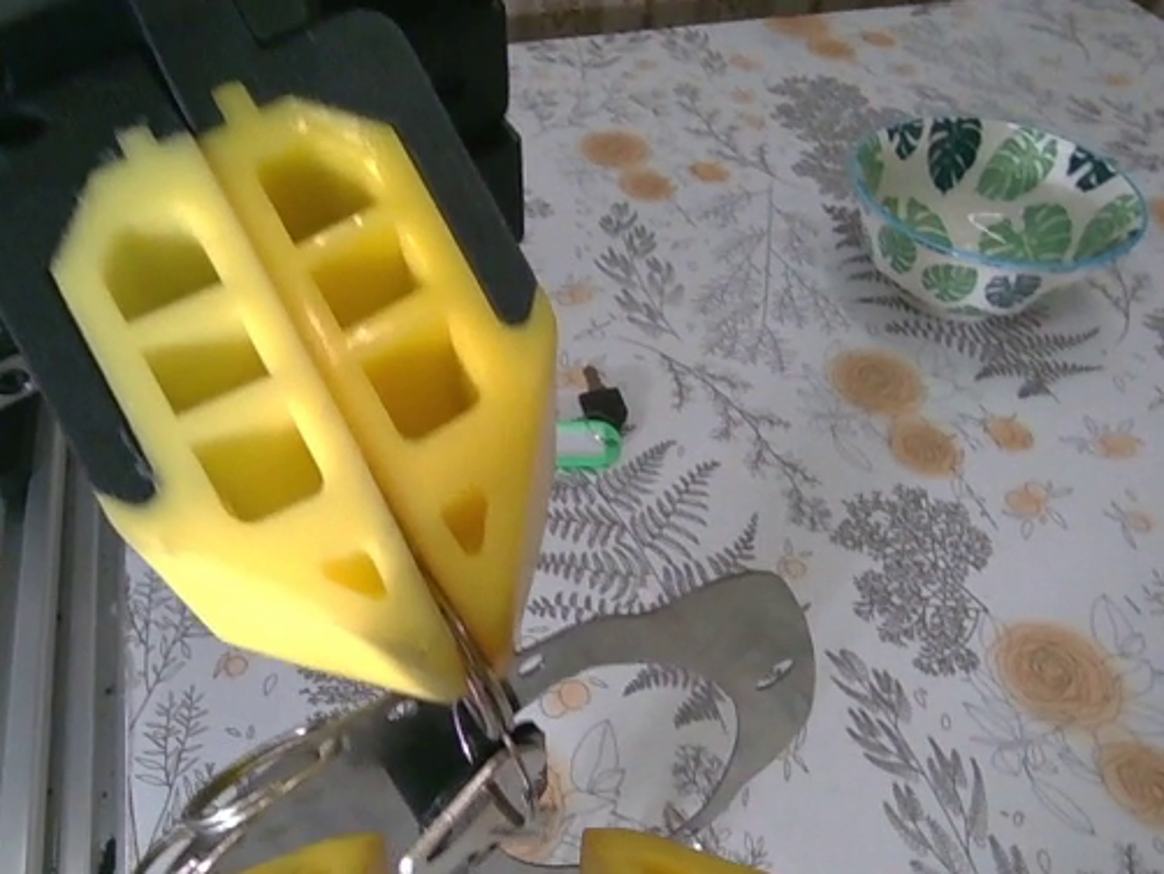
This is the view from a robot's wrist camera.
Query: Is the green-patterned bowl at column 986, row 216's width bigger than 27 centimeters?
Result: No.
